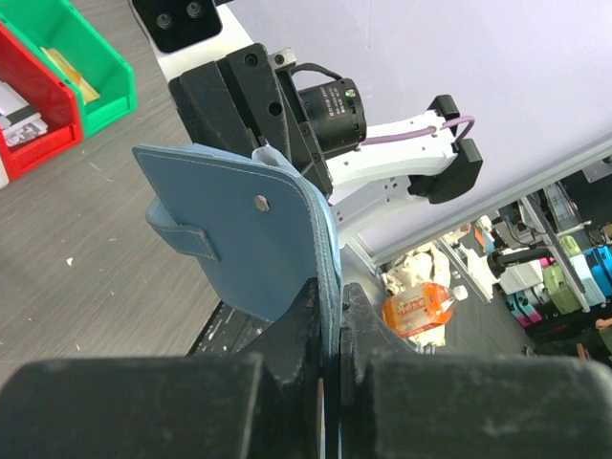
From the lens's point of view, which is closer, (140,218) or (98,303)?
(98,303)

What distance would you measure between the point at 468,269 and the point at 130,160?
4.258ft

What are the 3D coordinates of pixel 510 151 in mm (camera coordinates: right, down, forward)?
(427, -163, 832)

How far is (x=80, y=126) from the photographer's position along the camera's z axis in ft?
1.854

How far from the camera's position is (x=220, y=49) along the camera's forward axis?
0.847 feet

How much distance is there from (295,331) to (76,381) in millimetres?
60

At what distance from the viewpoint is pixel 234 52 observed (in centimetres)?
23.6

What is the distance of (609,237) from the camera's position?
4.589m

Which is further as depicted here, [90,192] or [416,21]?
[416,21]

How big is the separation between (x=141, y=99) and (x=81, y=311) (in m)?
0.390

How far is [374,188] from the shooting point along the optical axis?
582mm

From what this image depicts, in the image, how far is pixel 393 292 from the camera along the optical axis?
1045mm

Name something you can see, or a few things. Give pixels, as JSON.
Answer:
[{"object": "holder", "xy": [237, 225]}]

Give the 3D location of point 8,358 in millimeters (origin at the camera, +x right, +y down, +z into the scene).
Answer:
(-301, 131, 438)

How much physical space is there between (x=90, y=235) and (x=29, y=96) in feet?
0.628

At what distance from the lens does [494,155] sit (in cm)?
84.6

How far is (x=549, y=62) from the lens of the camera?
2.370ft

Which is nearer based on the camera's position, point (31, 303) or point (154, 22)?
point (154, 22)
